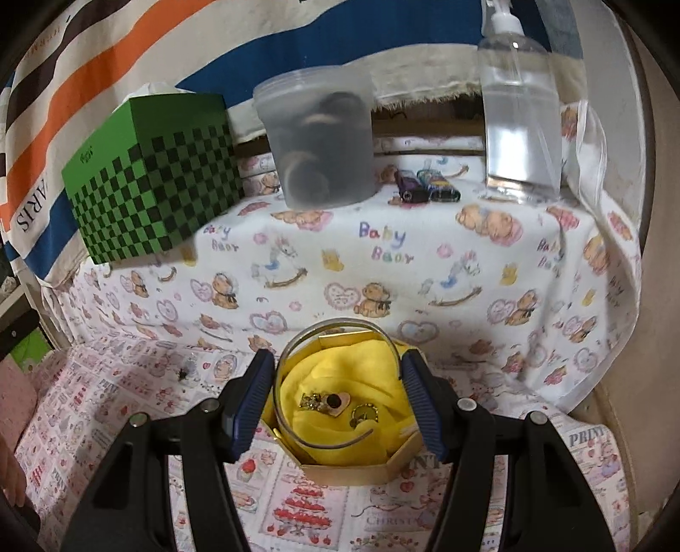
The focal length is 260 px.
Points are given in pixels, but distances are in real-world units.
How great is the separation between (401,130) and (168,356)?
1.244 ft

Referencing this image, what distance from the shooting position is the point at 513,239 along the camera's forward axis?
5.68 inches

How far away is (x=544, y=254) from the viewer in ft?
0.485

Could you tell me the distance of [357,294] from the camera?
0.200 m

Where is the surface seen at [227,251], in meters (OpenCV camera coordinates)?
(-0.090, -0.029, 0.195)

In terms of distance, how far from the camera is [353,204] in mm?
183

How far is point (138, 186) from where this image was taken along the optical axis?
0.476 feet

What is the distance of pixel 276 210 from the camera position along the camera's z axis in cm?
19.2

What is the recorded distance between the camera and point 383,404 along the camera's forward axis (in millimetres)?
176

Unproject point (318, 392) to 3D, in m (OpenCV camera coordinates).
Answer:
(-0.016, 0.084, 0.194)

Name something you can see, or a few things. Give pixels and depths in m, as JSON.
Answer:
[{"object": "white teddy-bear sheet", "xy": [382, 263], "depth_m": 0.172}]

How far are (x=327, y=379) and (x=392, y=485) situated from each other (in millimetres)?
100

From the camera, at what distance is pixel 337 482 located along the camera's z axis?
0.435ft

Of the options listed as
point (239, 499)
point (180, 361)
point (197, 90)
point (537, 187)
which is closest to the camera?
point (239, 499)

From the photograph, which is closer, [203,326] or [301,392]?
[301,392]

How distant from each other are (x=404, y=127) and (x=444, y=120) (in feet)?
0.163

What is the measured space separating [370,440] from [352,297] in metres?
0.110
